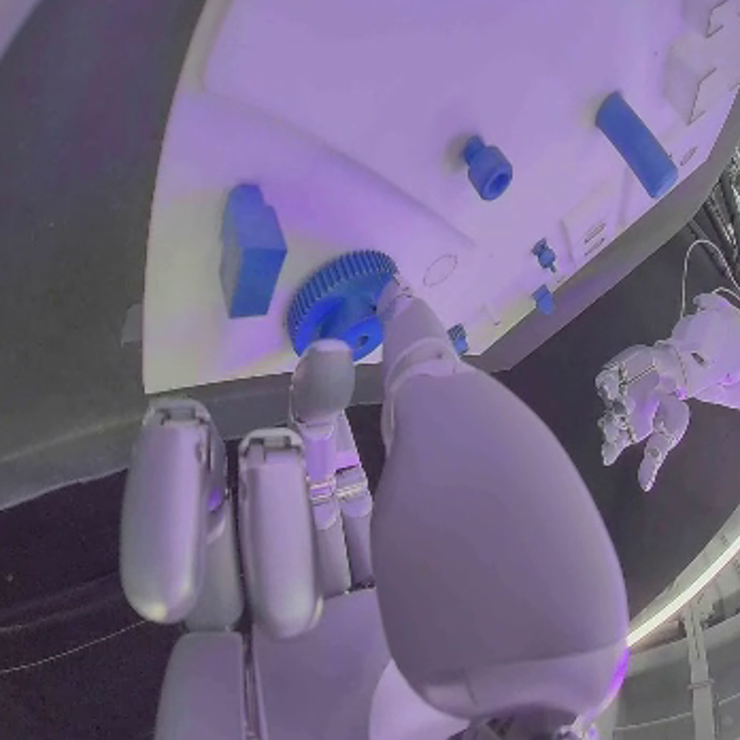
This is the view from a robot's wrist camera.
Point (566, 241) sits 20.3 centimetres from the camera.
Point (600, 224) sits 19.1 centimetres from the camera.
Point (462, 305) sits 22.5 centimetres from the camera.
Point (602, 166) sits 13.3 centimetres from the camera.
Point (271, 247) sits 6.8 centimetres from the camera.
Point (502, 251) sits 18.1 centimetres from the camera.
